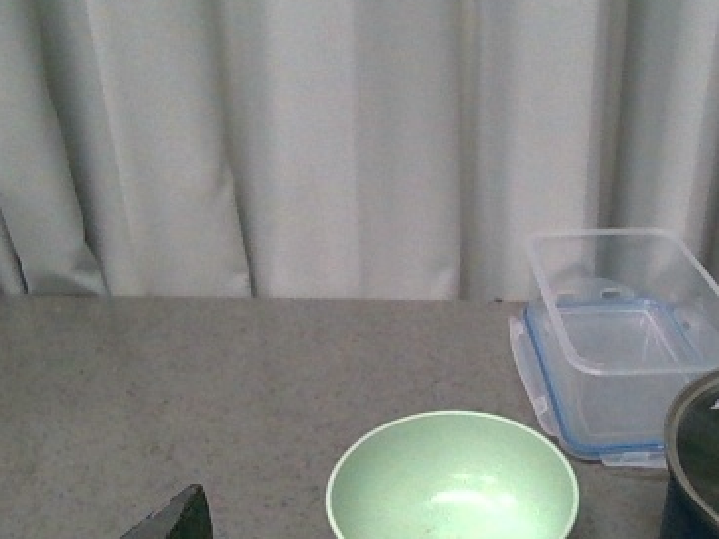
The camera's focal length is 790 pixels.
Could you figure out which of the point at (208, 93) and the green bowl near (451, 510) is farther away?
the point at (208, 93)
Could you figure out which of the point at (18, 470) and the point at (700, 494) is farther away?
the point at (18, 470)
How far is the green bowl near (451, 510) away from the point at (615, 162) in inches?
14.2in
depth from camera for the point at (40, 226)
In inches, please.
28.4in
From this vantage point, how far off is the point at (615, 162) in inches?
26.6in
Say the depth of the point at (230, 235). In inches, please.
28.8in
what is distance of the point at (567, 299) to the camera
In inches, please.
27.2in
